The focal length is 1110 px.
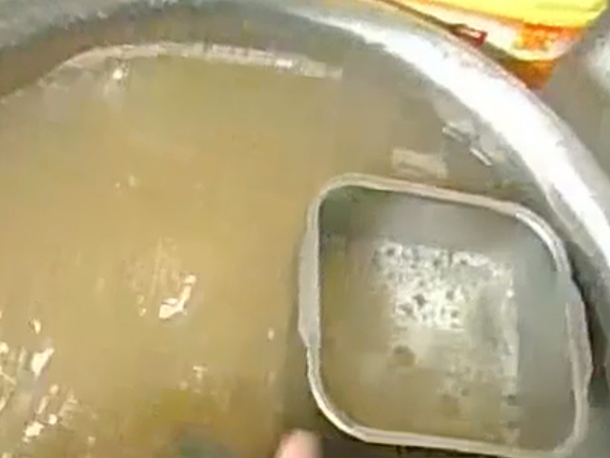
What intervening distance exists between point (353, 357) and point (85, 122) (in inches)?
7.28

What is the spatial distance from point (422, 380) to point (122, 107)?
21.0 cm

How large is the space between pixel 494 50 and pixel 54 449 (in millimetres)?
313

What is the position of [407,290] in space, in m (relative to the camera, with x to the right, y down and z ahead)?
(0.054, 0.032, 0.584)

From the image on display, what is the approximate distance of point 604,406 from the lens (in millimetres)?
553

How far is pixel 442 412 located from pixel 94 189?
0.702 ft

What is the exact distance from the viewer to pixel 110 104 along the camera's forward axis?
1.903 ft

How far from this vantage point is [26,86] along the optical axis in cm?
57.0

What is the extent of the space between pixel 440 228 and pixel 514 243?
0.04 m

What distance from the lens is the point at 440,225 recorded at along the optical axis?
595 millimetres

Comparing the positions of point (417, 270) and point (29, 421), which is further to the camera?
point (417, 270)

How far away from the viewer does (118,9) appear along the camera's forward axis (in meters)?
0.57

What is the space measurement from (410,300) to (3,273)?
21.2 cm

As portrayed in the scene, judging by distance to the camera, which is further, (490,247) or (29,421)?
(490,247)

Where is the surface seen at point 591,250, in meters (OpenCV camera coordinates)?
(0.144, 0.011, 0.563)

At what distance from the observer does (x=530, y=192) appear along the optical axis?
0.58 m

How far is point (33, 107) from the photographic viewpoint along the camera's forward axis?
0.57 m

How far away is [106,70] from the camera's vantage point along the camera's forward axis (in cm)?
57.6

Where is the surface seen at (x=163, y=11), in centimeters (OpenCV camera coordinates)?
(-7.3, -11.3, 57.6)

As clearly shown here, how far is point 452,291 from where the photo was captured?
587 mm
